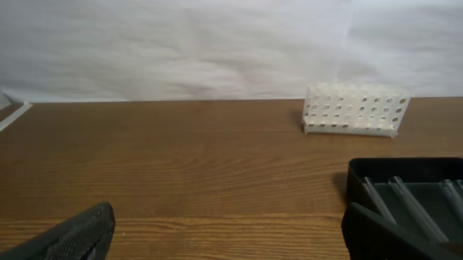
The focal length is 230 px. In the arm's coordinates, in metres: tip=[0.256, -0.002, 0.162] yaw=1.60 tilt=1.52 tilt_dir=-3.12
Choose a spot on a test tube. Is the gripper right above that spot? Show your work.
Test tube: at (431, 230)
Spot straight below the gripper: below the image
Offset right in the image ~ 0.241 m
Offset up in the image ~ 0.124 m
Image right, in the arm's axes = (cos(yaw), sin(yaw)) = (cos(1.60), sin(1.60)) = (-0.029, 1.000)
Image up, in the arm's axes = (-sin(yaw), cos(yaw)) = (-1.000, -0.029)
Move = offset right * image right + offset up * image up = 0.241 * (-0.029, 1.000) + 0.124 * (-1.000, -0.029) = (-0.131, 0.237) m
Target = tip + move = (0.256, -0.002) + (-0.131, 0.237) = (0.125, 0.235) m
Length of the move = sqrt((-0.131)**2 + 0.237**2) = 0.271 m
Lined up (within 0.02 m)? 0.271 >= 0.02, so no
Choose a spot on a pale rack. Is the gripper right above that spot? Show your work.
Pale rack: at (348, 108)
Spot straight below the gripper: below the image
Offset right in the image ~ 0.225 m
Offset up in the image ~ 0.354 m
Image right, in the arm's axes = (cos(yaw), sin(yaw)) = (cos(1.60), sin(1.60)) = (-0.029, 1.000)
Image up, in the arm's axes = (-sin(yaw), cos(yaw)) = (-1.000, -0.029)
Move = offset right * image right + offset up * image up = 0.225 * (-0.029, 1.000) + 0.354 * (-1.000, -0.029) = (-0.361, 0.215) m
Target = tip + move = (0.256, -0.002) + (-0.361, 0.215) = (-0.105, 0.213) m
Length of the move = sqrt((-0.361)**2 + 0.215**2) = 0.420 m
Lined up (within 0.02 m)? 0.420 >= 0.02, so no
